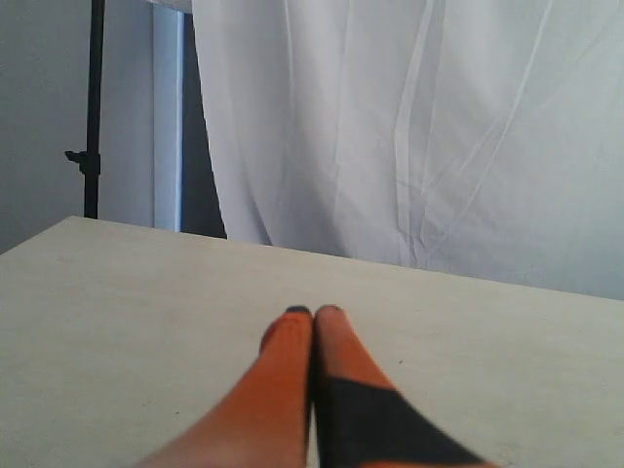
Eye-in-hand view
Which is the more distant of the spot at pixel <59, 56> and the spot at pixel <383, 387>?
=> Of the spot at pixel <59, 56> and the spot at pixel <383, 387>, the one farther from the camera is the spot at pixel <59, 56>.
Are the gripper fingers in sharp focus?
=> No, they're blurry
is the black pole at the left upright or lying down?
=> Upright
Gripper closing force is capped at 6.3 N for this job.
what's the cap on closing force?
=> The closing force is capped at 6.3 N.
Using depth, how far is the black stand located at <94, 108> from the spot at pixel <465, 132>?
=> Taking depth into account, the black stand located at <94, 108> and the spot at pixel <465, 132> are 58.3 centimeters apart.
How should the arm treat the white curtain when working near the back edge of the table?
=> Keep the gripper clear of the fabric so it doesn't snag or get pulled.
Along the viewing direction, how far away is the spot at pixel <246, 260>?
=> Relative to the camera, the spot at pixel <246, 260> sits at a depth of 64.2 centimeters.
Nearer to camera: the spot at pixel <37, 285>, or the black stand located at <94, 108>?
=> When the spot at pixel <37, 285> and the black stand located at <94, 108> are compared by distance to the camera, the closer is the spot at pixel <37, 285>.
